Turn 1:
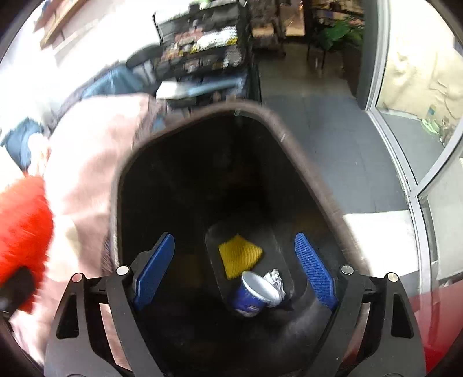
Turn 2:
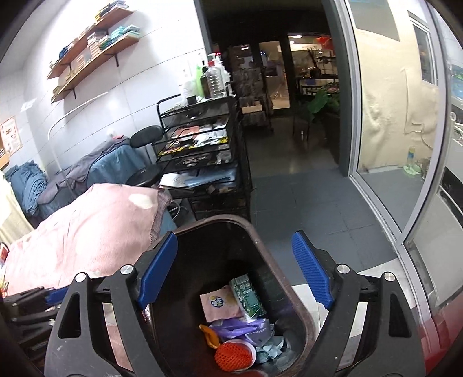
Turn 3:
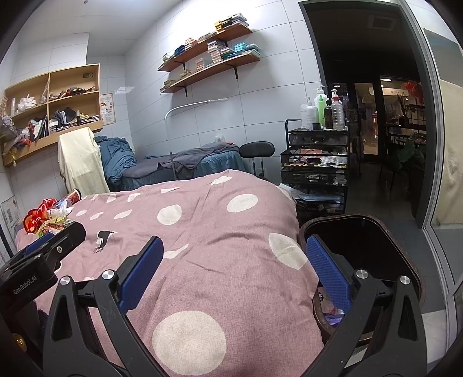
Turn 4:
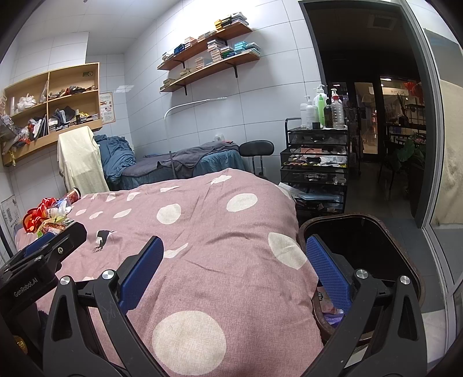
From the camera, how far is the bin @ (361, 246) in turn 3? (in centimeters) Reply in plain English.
The bin @ (361, 246) in turn 3 is at a depth of 34.3 centimetres.
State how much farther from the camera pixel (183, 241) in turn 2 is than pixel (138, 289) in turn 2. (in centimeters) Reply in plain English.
The range offset of pixel (183, 241) in turn 2 beyond pixel (138, 289) in turn 2 is 25.8 centimetres.
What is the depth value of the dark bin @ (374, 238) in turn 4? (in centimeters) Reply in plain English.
From the lens, the dark bin @ (374, 238) in turn 4 is about 30.4 centimetres away.
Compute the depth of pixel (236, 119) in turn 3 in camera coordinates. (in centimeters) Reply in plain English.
From where the picture was taken, pixel (236, 119) in turn 3 is about 154.8 centimetres away.
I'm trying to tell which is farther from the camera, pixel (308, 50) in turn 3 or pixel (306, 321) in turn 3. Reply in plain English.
Looking at pixel (308, 50) in turn 3 and pixel (306, 321) in turn 3, the one further back is pixel (308, 50) in turn 3.
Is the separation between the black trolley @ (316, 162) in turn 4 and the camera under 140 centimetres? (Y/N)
Y
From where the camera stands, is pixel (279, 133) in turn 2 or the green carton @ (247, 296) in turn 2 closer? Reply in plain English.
Between pixel (279, 133) in turn 2 and the green carton @ (247, 296) in turn 2, the one more in the foreground is the green carton @ (247, 296) in turn 2.
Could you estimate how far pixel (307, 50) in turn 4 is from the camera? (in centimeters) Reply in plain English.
The photo places pixel (307, 50) in turn 4 at a depth of 97.6 centimetres.
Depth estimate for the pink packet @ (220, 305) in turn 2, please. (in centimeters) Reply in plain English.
Seen from the camera, the pink packet @ (220, 305) in turn 2 lies at a depth of 38.6 centimetres.
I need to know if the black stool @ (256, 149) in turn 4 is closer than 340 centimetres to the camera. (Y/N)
Y
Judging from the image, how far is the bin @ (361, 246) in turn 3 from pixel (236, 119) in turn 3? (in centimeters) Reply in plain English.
Measured in 3D, the distance from the bin @ (361, 246) in turn 3 to pixel (236, 119) in turn 3 is 146.2 centimetres.
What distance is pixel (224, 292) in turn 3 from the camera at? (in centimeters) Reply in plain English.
From where the picture was taken, pixel (224, 292) in turn 3 is about 16.0 centimetres away.
